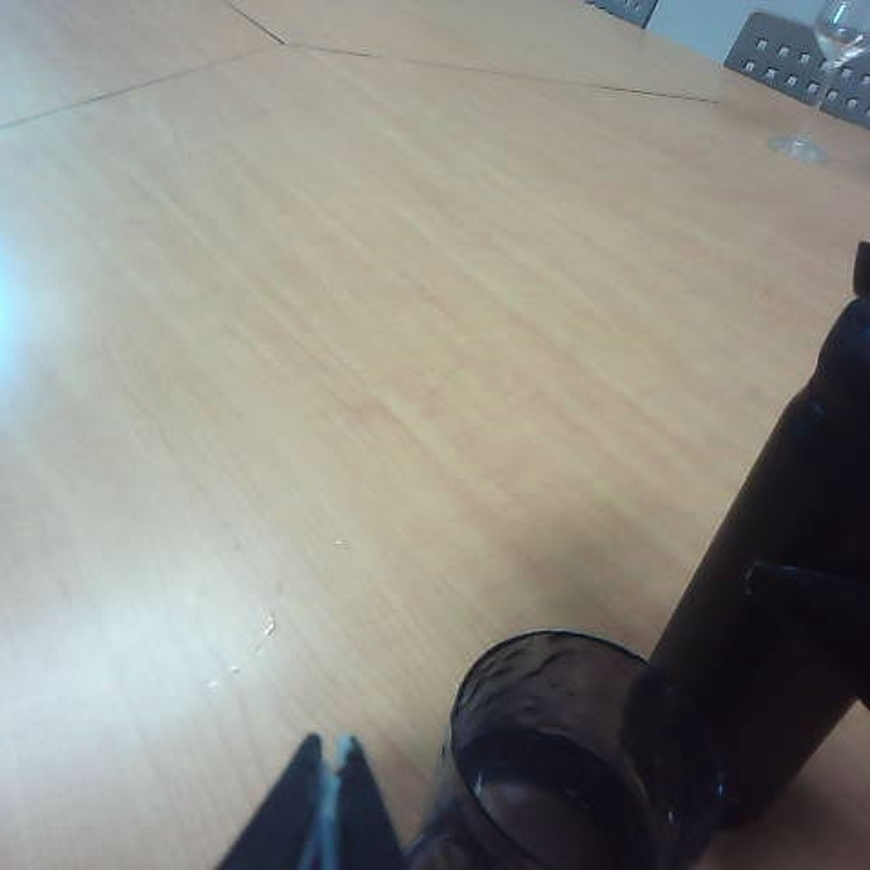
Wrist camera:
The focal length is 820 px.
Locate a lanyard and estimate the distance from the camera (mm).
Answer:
There isn't a lanyard in this view.
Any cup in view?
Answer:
Yes
